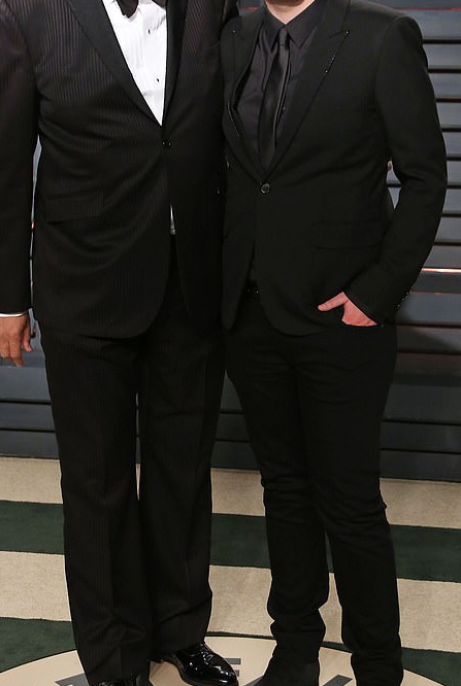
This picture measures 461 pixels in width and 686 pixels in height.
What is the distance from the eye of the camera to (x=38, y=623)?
3094mm

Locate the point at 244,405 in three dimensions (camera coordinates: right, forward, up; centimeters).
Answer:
(3, 250, -13)

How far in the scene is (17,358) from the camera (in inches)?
103

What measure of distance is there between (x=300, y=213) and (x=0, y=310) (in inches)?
28.9

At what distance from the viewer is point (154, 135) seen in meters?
2.35

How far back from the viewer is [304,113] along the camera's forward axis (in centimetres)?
218

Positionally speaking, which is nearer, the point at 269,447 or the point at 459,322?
the point at 269,447

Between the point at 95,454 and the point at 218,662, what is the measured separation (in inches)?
24.2

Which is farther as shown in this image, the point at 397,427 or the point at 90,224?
the point at 397,427

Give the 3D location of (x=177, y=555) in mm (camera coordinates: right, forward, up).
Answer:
(-126, 2776, -508)

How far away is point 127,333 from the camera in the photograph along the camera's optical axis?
247cm

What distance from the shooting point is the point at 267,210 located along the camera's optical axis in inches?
88.8

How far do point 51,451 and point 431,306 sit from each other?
1.54 m

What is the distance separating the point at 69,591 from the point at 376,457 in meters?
0.80

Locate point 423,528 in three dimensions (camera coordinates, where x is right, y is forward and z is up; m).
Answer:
(0.63, 3.79, -0.60)

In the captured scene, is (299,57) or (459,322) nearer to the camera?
(299,57)

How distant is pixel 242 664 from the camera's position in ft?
9.30

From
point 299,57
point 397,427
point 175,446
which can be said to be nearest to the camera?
point 299,57

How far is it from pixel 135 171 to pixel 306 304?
0.46m

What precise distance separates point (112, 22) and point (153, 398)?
0.85m

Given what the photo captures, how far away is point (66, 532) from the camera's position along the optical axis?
2.64 meters

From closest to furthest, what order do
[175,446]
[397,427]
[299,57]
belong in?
[299,57] → [175,446] → [397,427]

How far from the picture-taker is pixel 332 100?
217 cm
